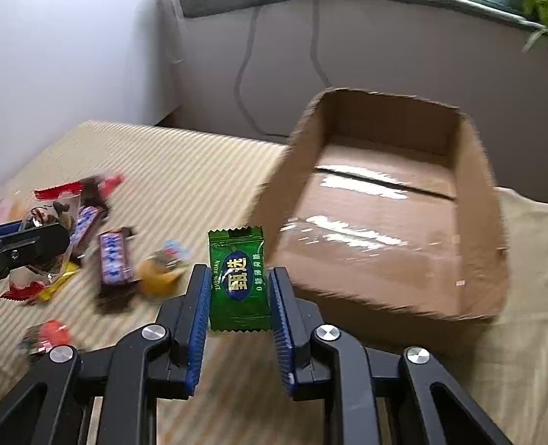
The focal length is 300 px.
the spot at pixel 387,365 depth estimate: 0.073 meters
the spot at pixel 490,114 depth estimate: 0.474 meters
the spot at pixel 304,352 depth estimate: 0.077 meters
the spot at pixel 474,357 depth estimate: 0.169 meters
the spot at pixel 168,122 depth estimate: 0.758 meters
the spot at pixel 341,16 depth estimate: 0.462 meters
